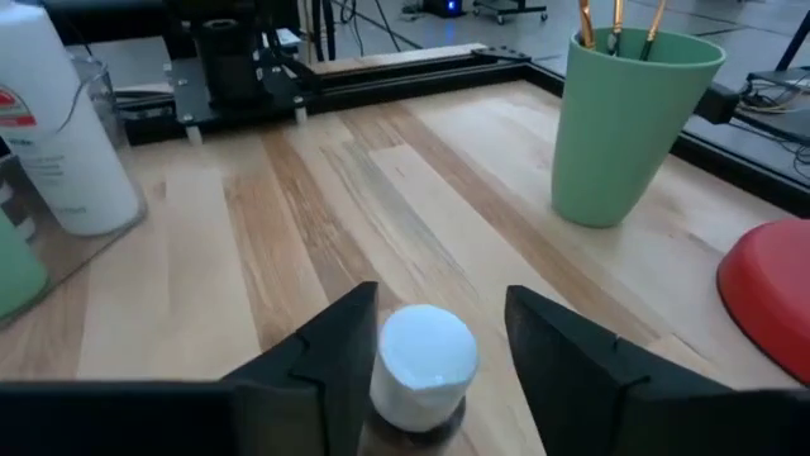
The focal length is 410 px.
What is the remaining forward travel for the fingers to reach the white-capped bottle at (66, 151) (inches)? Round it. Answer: 6 in
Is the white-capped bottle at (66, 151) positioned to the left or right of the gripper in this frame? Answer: left
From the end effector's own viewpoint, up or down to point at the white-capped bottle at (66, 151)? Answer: up
